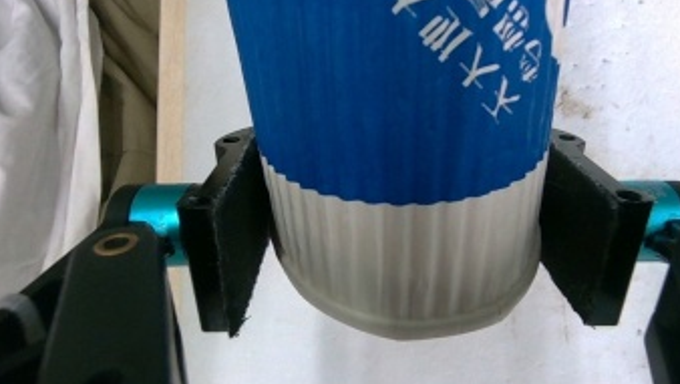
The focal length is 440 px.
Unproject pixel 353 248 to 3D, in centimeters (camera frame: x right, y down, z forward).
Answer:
(0.2, 0.9, 6.8)

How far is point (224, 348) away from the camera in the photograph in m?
0.187

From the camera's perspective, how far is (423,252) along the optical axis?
0.066 metres

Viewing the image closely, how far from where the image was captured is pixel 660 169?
7.61 inches

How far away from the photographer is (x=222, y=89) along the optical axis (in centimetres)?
19.9

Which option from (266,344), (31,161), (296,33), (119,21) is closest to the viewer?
(296,33)

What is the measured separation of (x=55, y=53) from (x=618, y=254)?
0.919ft

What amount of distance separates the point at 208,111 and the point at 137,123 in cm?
8.5

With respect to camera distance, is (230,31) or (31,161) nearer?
(230,31)

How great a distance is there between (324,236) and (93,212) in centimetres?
21.3

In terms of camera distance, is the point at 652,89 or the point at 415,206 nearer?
the point at 415,206

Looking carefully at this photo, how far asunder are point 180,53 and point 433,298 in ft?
0.581

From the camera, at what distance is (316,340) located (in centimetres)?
18.7

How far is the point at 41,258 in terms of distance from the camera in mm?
249

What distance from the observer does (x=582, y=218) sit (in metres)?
0.075

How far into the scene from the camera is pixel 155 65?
273 millimetres

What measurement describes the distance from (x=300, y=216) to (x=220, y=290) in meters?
0.017

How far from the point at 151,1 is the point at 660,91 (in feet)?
0.957

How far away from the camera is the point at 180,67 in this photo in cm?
20.0

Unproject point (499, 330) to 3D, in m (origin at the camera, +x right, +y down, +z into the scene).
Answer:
(0.069, 0.060, 0.187)

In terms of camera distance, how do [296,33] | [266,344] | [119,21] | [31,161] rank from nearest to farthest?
[296,33] → [266,344] → [31,161] → [119,21]

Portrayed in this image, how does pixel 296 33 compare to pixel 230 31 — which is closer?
pixel 296 33

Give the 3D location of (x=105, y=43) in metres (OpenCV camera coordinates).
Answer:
(-0.143, -0.091, 0.270)
